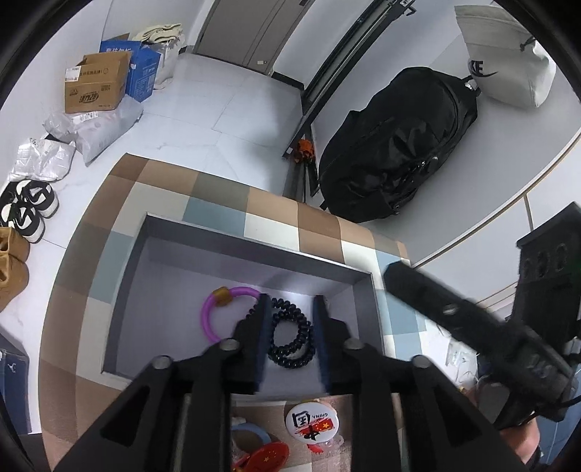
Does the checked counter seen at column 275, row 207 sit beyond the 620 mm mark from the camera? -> No.
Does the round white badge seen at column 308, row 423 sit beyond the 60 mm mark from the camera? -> Yes.
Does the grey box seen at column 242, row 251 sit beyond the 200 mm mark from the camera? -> No.
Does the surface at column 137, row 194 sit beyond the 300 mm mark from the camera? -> No.
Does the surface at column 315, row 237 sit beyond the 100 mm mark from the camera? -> Yes.
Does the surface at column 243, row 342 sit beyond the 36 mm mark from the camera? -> Yes.
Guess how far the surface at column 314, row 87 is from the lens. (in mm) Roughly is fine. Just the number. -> 1621
